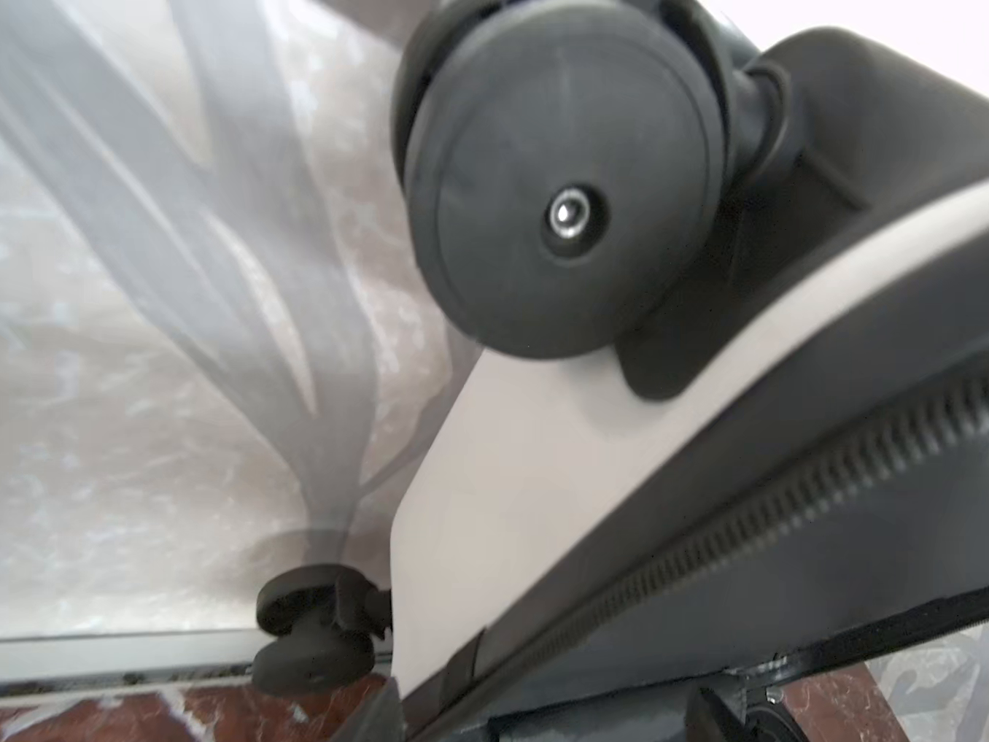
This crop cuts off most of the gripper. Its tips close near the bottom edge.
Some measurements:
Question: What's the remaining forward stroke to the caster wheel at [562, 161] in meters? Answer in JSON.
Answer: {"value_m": 0.027}

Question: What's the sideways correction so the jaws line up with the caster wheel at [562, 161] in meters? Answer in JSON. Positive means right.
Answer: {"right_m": 0.004}

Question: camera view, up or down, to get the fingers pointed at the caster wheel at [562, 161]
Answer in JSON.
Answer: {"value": "up"}

